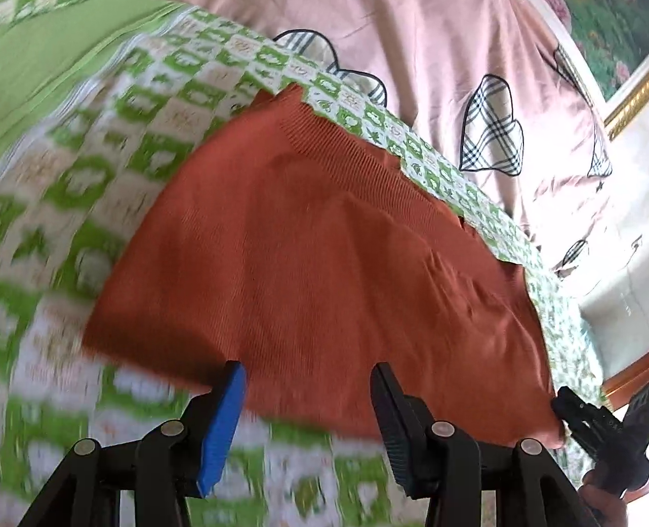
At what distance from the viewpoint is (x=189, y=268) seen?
0.143 metres

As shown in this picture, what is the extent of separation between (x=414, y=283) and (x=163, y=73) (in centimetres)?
29.9

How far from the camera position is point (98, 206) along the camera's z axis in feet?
0.464

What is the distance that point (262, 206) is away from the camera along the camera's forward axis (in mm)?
194

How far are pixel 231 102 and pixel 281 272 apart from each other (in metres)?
0.195

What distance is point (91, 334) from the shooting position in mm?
105

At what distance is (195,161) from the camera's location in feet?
0.573

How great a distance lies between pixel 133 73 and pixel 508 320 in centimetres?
48.6

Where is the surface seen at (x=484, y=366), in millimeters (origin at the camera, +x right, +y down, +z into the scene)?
(153, 94, 258)

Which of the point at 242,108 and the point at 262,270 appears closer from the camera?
the point at 262,270

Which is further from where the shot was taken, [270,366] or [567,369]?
[567,369]

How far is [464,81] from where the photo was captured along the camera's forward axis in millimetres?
420

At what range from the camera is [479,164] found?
21.33 inches

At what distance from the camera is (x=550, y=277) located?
645mm

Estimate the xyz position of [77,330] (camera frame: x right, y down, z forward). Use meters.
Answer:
(-0.108, 0.027, 0.103)

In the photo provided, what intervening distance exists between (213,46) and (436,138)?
0.396 meters

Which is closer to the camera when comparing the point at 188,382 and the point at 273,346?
the point at 188,382

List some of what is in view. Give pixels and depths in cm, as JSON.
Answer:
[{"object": "rust-red knitted garment", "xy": [314, 272], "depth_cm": 19.1}]
